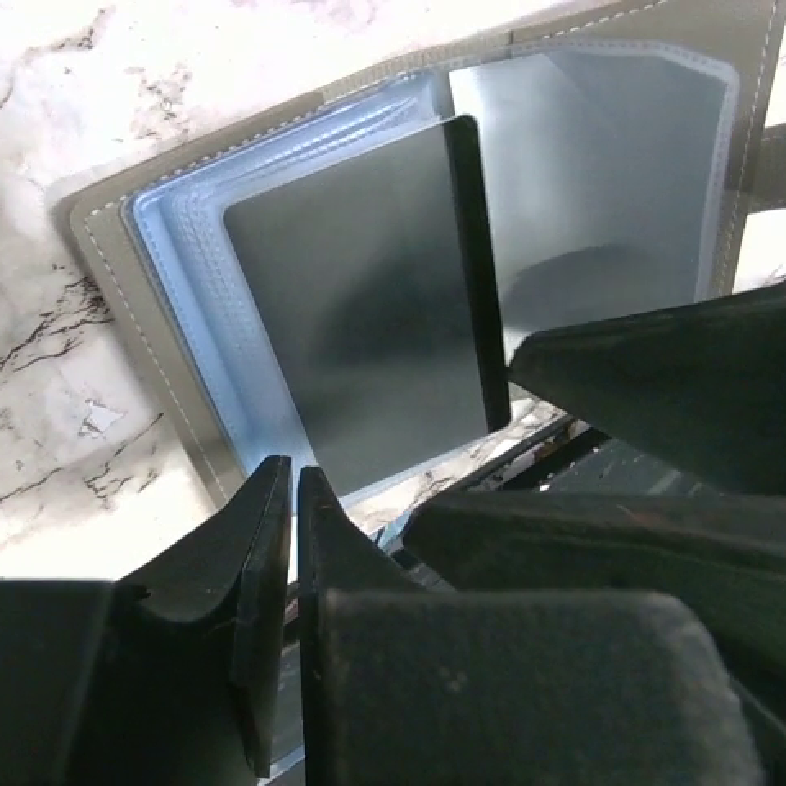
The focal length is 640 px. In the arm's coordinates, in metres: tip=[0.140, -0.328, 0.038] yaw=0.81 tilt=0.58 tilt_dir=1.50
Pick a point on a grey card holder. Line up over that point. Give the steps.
Grey card holder: pixel (616, 113)
Spot straight below the gripper: (269, 454)
Offset right in the picture ~ 0.096 m
Offset up in the picture ~ 0.073 m
Picture right, in the arm's axes = (cos(yaw), sin(yaw)) = (cos(0.81), sin(0.81)) = (0.689, 0.724)
Picture up, in the arm's axes = (-sin(yaw), cos(yaw)) = (-0.724, 0.689)
Move = offset right * picture right + offset up * picture up = 0.096 * (0.689, 0.724) + 0.073 * (-0.724, 0.689) = (0.013, 0.120) m
Goal = tip + move = (0.140, -0.328) + (0.013, 0.120) = (0.153, -0.208) m
Distance to move = sqrt(0.013**2 + 0.120**2) = 0.121 m
Lined up already (within 0.02 m)? 0.121 >= 0.02, so no
